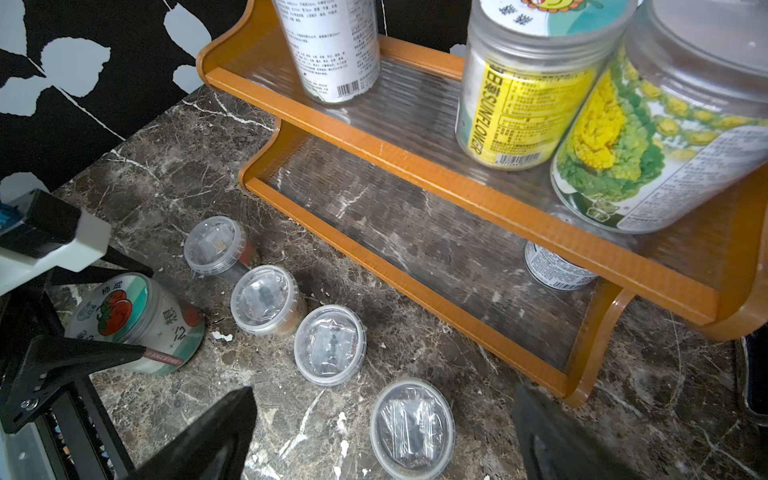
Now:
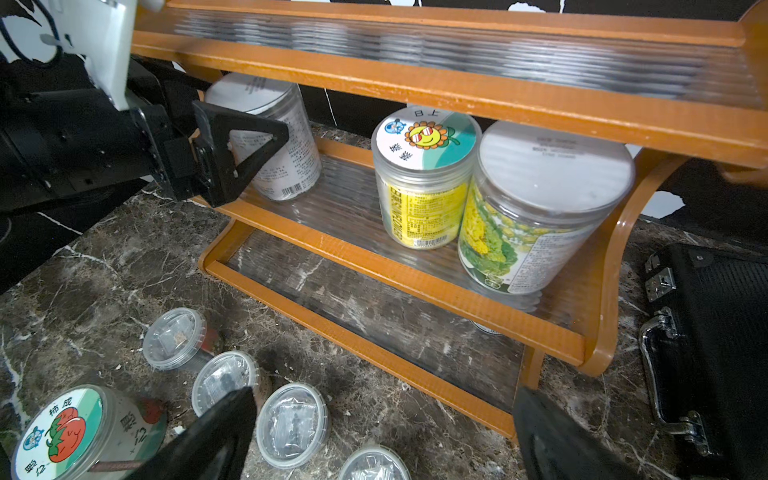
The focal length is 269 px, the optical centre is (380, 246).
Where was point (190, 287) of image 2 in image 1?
[229, 202]
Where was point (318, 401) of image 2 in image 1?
[358, 326]
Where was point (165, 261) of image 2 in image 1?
[205, 174]
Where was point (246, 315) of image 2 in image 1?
[283, 236]
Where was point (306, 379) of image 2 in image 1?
[343, 306]
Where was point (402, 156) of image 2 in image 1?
[518, 20]
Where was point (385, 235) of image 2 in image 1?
[457, 150]
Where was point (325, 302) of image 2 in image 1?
[366, 233]
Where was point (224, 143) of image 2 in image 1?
out of view
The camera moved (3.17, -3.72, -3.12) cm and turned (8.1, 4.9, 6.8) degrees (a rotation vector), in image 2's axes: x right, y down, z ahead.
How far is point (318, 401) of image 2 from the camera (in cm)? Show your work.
Match in image 1: (358, 326)
Lens distortion: small, but non-square pixels can throw off triangulation
Estimated depth ≈ 27.5 cm
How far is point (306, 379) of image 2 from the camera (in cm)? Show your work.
Match in image 1: (343, 306)
Lens distortion: small, but non-square pixels can throw off triangulation
Estimated depth ≈ 34.9 cm
